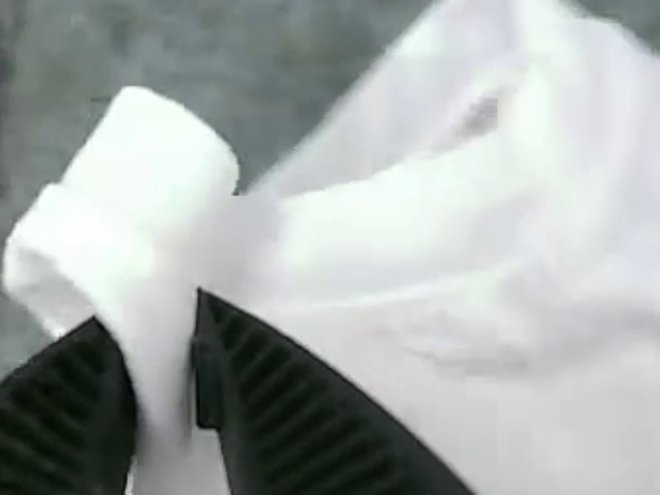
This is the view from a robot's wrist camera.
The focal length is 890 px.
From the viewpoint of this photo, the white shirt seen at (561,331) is 16 cm away.
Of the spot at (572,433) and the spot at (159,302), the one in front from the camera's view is the spot at (159,302).
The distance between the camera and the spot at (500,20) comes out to 17 cm.
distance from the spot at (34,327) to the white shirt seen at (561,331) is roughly 10 cm
